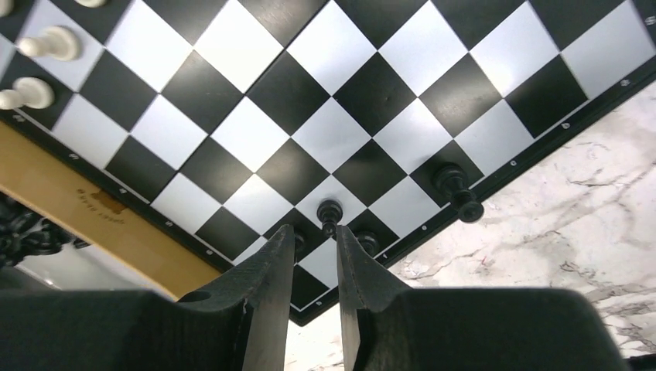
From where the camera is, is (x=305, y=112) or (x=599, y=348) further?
(x=305, y=112)

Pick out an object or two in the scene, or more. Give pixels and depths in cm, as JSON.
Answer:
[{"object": "board", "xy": [333, 139], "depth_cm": 18.5}]

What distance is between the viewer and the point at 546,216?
0.739ft

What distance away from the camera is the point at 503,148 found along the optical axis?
0.607 ft

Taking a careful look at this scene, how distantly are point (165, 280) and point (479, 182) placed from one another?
193mm

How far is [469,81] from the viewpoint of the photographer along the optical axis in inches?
6.65

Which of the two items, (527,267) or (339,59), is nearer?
(339,59)

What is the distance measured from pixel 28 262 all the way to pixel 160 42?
20.7cm

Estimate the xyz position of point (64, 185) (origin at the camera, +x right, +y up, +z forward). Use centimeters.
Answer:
(-15.1, 0.2, 18.7)

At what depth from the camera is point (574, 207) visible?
0.726ft

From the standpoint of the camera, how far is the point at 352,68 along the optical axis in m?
0.167

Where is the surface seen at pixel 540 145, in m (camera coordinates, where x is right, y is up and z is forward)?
(0.116, 0.024, 0.184)

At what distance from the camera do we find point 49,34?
15.7 centimetres

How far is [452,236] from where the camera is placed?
0.234m

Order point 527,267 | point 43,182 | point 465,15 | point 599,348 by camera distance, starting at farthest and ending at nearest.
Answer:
1. point 527,267
2. point 43,182
3. point 465,15
4. point 599,348

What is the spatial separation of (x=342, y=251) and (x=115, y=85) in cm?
15.1

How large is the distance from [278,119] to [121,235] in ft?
0.378

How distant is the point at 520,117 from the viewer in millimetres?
177
